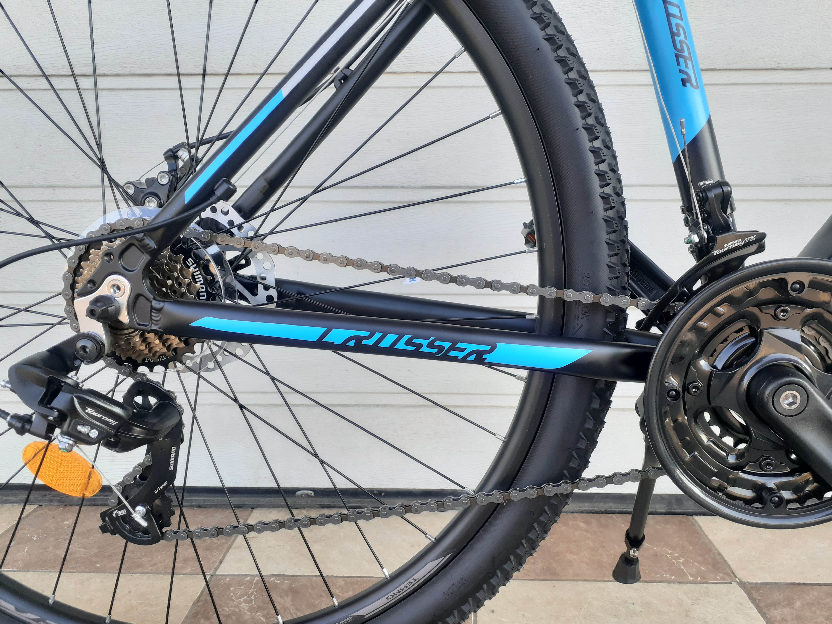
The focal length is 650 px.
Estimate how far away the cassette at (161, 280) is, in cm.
47.6
